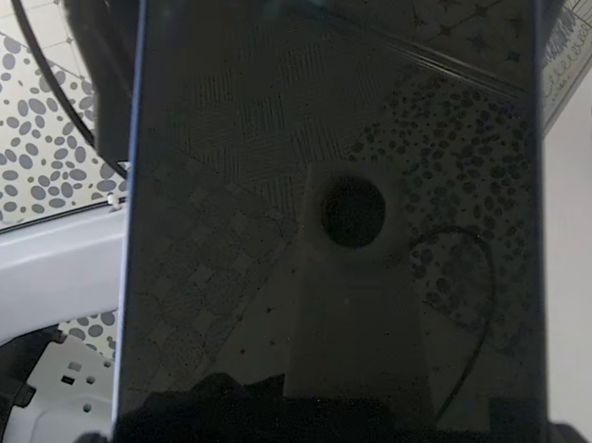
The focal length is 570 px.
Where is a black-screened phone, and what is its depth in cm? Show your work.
Pixel: (330, 429)
Edges: (130, 227), (540, 227)
Apparent size = 540 - 130 = 410 px
Actual size ≈ 6.5 cm
Depth = focal length * actual size / apparent size = 570 * 6.5 / 410 = 9.0 cm
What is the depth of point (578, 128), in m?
0.576
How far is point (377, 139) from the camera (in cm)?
9.0
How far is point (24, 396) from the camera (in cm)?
36.0
